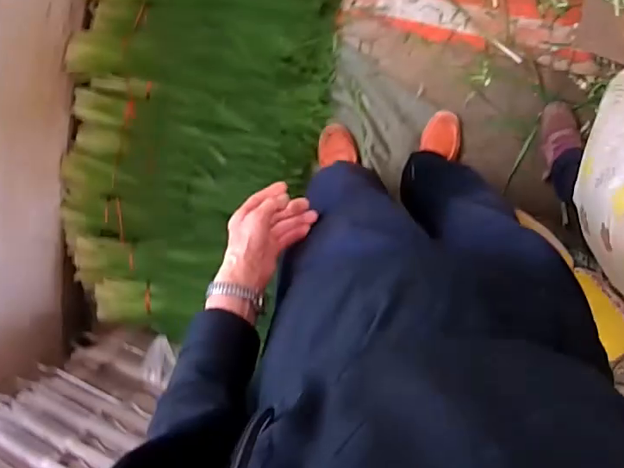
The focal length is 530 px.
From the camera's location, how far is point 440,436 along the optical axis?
0.215m

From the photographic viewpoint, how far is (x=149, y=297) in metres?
1.249

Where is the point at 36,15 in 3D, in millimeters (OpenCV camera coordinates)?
(-599, -455, 957)

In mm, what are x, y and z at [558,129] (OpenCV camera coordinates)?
(578, -233, 1127)

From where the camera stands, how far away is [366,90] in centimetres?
119.9

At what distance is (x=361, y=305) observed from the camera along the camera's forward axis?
0.424 metres

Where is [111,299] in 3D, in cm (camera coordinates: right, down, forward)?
(-47.8, 16.5, 120.1)

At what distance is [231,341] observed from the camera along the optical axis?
0.467m

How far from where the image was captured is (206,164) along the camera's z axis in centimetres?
118.2

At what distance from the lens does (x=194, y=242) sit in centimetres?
121.8

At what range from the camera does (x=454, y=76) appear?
117.0 cm

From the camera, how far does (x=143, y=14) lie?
110.3 centimetres
